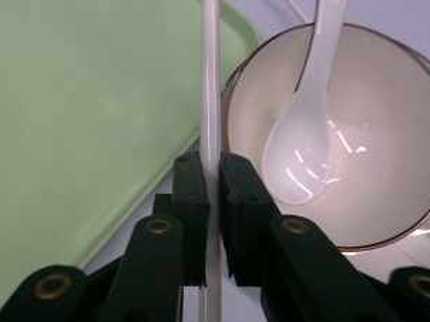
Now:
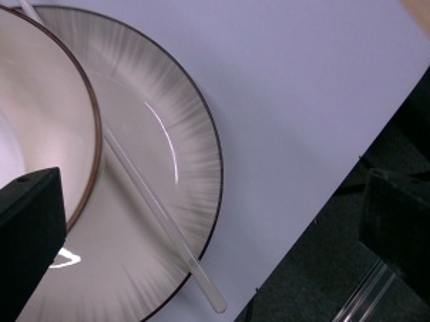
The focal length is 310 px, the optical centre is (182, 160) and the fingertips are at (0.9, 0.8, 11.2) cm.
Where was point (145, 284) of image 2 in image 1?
[429, 259]
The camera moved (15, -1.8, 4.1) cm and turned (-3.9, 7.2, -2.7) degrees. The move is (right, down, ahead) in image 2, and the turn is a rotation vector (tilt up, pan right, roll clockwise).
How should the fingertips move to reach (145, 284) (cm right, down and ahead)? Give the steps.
Match in image 1: (429, 259)
Lens distortion: small
With the camera's turn undone = (429, 259) rotated by (3.9, -7.2, 2.7) degrees = (363, 239)
Disparity in x = 363 - 145 = 218 px
Pixels from centre = 363 - 182 = 181 px
Depth = (focal length * move right - pixels from centre * move ahead) / disparity = (310 * 15 - 181 * 4.1) / 218 = (4650 - 742.1) / 218 = 3907.9 / 218 = 17.9 cm
Right of the camera = (x - centre x) * depth / focal length = (145 - 182) * 17.9 / 310 = -2.1 cm
Down from the camera = (y - centre y) * depth / focal length = (284 - 160) * 17.9 / 310 = 7.2 cm
Offset = (right, down, depth) - fingertips = (-2.1, 7.2, 17.9) - (0.9, 0.8, 11.2) = (-3.0, 6.4, 6.7) cm
Would closing now pinch that exact spot? no
